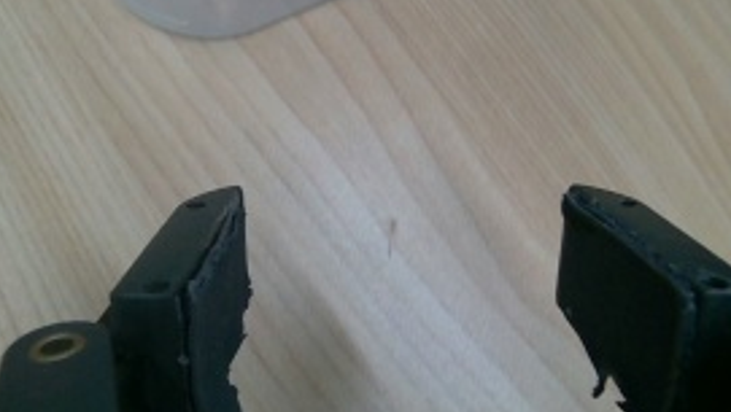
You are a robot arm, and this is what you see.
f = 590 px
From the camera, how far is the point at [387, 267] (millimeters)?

About 153 millimeters from the camera.

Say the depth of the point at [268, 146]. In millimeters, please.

Approximately 152 millimeters.

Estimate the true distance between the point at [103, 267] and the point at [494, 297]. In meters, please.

I'd say 0.099 meters.

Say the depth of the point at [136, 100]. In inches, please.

The point at [136, 100] sits about 5.7 inches away.

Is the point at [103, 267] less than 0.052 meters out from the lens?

Nope

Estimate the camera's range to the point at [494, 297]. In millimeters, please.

Roughly 161 millimeters.

